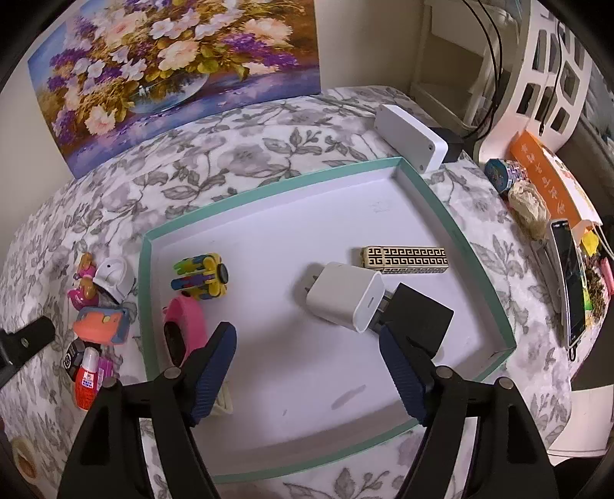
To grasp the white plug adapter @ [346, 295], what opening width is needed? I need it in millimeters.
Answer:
49 millimeters.
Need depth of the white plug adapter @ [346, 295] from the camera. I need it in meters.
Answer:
0.154 meters.
